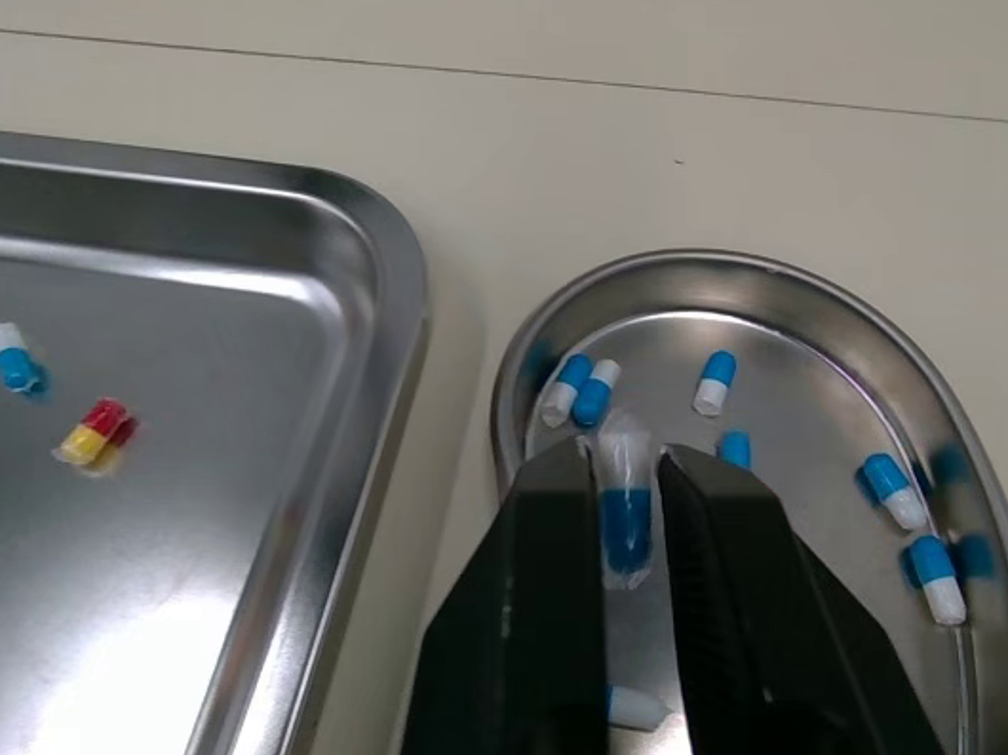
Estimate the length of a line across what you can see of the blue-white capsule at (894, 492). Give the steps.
Physical size: about 2.0 cm
Endpoints: (871, 457), (918, 527)
Size in pixels = sqrt((918 - 871)^2 + (527 - 457)^2) = 84 px
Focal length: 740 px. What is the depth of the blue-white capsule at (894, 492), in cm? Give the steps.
Depth = focal length * physical size / size in pixels = 740 * 2.0 / 84 = 17.6 cm
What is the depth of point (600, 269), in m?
0.205
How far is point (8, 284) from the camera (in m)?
0.232
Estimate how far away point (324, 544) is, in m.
0.164
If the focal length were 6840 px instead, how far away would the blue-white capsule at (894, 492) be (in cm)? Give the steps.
Depth = focal length * physical size / size in pixels = 6840 * 2.0 / 84 = 162.9 cm
